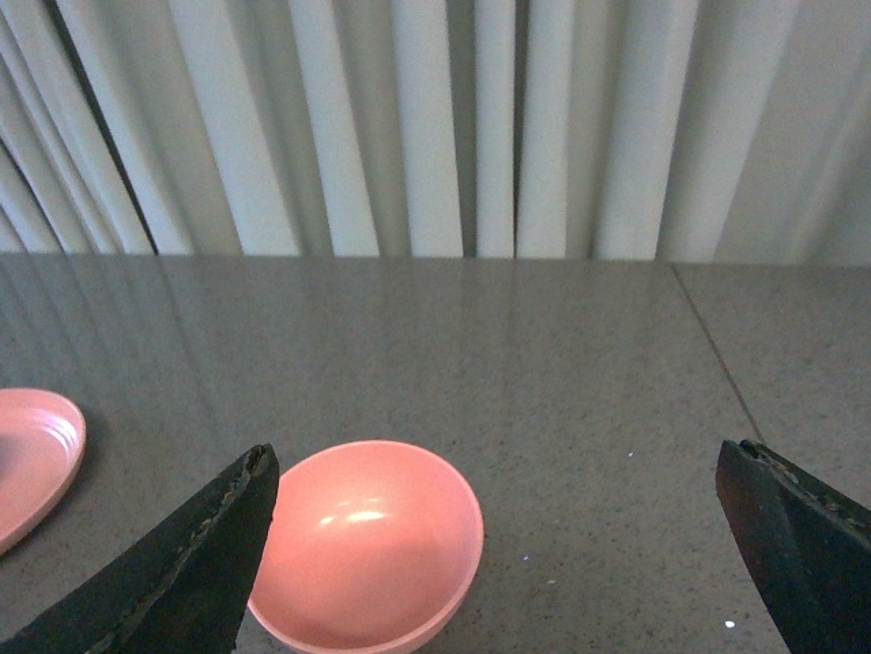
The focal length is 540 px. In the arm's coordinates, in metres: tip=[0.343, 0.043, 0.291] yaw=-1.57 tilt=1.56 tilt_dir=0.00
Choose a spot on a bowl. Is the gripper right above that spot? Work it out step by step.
Bowl: pixel (373, 548)
Where the gripper would land: below the image
Offset right in the image ≈ -0.062 m
Offset up in the image ≈ 0.157 m
Image right, in the arm's axes = (cos(yaw), sin(yaw)) = (cos(-1.57), sin(-1.57)) = (0.001, -1.000)
Image up, in the arm's axes = (-sin(yaw), cos(yaw)) = (1.000, 0.001)
Move = offset right × image right + offset up × image up = -0.062 × (0.001, -1.000) + 0.157 × (1.000, 0.001) = (0.157, 0.062) m
New position = tip + move = (0.343, 0.043) + (0.157, 0.062) = (0.500, 0.105) m
Distance to move = √(0.157² + 0.062²) = 0.169 m
Lined up (within 0.02 m)? 0.169 ≥ 0.02, so no
